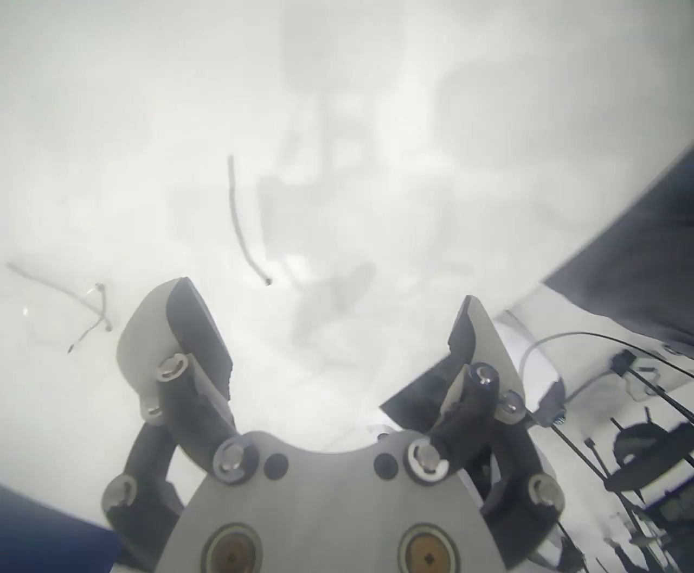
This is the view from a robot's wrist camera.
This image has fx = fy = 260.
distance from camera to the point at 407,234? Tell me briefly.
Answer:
20.2 centimeters.
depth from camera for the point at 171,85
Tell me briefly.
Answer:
It's roughly 15.1 centimeters from the lens.
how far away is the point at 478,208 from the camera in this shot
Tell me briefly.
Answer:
Roughly 19.4 centimeters.
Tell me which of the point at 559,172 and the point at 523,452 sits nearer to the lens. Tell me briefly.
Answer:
The nearer one is the point at 523,452.
